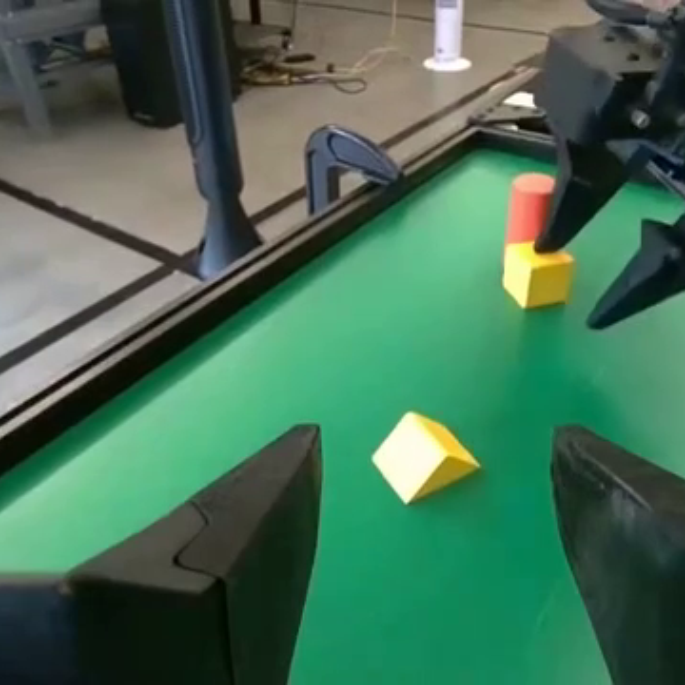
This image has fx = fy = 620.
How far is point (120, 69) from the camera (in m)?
3.047
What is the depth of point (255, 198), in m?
2.404
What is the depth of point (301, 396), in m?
0.320
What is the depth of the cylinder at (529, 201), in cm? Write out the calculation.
True span ≈ 4.3 cm
Edges: (521, 243), (535, 174)
Apparent span = √((535 - 521)² + (243 - 174)²) = 70 px
Distance = focal length · true span / apparent span = 620 · 4.3 / 70 = 38.1 cm
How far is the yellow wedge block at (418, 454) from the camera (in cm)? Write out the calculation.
True span ≈ 3.5 cm
Edges: (394, 426), (444, 486)
Apparent span = √((444 - 394)² + (486 - 426)²) = 78 px
Distance = focal length · true span / apparent span = 620 · 3.5 / 78 = 27.8 cm
